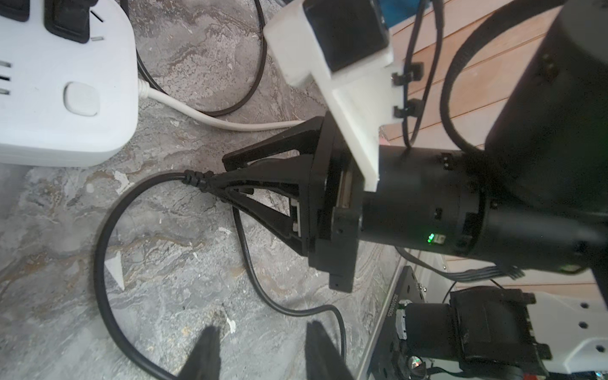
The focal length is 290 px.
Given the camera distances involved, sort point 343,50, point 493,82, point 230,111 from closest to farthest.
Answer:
point 343,50, point 230,111, point 493,82

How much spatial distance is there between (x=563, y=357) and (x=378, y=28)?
1.214ft

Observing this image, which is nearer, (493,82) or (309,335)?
(309,335)

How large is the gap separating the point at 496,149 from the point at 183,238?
0.18 meters

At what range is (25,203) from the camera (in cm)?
12.3

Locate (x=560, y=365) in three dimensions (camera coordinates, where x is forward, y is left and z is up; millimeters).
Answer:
(327, -243, -157)

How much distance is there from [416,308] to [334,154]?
0.33m

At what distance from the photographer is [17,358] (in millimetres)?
113

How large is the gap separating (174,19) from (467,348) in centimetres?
43.6

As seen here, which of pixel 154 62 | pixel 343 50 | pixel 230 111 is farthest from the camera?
pixel 230 111

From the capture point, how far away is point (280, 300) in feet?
0.83

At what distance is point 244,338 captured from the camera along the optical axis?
8.45 inches

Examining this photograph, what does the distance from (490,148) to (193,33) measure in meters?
0.23

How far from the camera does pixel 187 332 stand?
0.18 meters

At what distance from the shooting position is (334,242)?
0.15m

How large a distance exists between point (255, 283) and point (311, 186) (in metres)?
0.12

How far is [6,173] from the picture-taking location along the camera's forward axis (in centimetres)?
11.9

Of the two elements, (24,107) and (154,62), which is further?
(154,62)

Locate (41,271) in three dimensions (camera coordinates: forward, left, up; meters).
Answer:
(0.124, 0.127, -0.037)

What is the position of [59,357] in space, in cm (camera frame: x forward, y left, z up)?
(12.5, 11.7, -7.5)

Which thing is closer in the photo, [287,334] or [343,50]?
[343,50]

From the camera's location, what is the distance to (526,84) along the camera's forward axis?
12.1 cm

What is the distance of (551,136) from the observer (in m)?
0.12
